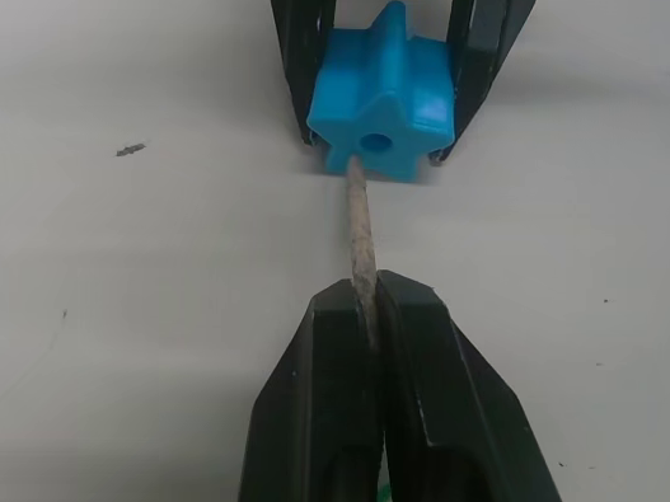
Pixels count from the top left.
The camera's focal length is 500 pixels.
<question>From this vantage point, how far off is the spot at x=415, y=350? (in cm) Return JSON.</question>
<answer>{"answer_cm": 6.8}</answer>
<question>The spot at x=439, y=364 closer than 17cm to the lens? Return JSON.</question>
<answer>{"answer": true}</answer>
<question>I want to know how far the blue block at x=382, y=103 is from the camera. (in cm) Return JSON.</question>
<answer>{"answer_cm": 11.3}</answer>
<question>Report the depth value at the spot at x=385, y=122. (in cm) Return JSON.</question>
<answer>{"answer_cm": 11.7}</answer>
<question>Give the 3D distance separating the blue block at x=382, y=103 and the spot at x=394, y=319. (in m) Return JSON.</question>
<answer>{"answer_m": 0.058}</answer>
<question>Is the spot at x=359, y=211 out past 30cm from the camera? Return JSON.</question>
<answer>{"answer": false}</answer>
